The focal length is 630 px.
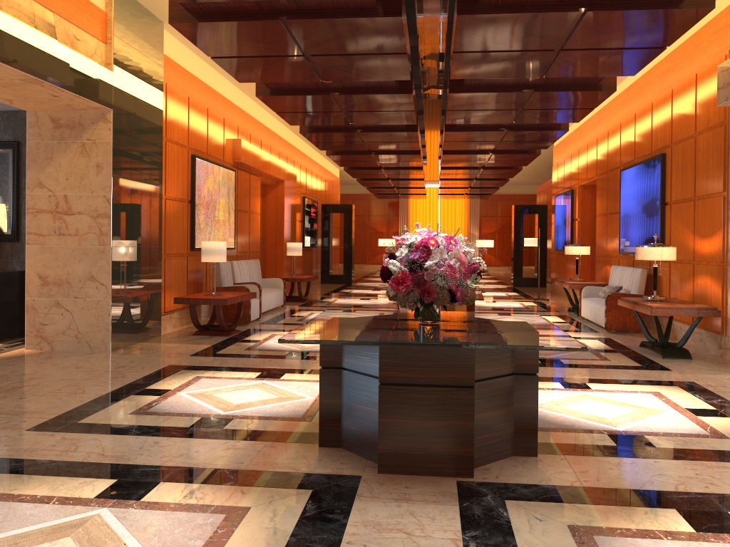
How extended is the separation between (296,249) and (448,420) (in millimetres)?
10219

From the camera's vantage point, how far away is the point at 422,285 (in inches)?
152

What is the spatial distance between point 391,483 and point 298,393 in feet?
6.82

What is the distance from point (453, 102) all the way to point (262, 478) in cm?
674

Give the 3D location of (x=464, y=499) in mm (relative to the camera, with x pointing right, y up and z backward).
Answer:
(490, -1239, -3110)

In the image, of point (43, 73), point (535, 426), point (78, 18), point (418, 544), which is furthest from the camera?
point (78, 18)

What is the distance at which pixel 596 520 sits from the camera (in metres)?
2.89

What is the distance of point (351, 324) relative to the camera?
3.99 m

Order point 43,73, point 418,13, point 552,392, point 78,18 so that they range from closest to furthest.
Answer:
point 552,392, point 43,73, point 78,18, point 418,13

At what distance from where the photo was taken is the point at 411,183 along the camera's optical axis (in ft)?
68.6

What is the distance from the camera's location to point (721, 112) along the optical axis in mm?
7195

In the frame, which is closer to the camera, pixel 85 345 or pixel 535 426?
pixel 535 426

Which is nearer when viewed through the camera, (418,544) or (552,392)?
(418,544)

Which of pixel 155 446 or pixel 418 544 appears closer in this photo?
pixel 418 544

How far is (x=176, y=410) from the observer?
4.70 meters

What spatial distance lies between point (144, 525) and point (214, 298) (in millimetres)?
5431

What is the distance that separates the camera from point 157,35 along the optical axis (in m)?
8.24

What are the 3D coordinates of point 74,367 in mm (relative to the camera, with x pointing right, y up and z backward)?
(-2870, -1183, -6240)

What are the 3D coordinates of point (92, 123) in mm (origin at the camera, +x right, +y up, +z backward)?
(-3081, 1410, -7138)

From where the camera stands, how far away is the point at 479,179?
19795 millimetres

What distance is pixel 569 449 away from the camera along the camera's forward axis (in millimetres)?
3887

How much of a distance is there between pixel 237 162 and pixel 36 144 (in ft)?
15.4

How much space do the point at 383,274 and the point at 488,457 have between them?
1.27m
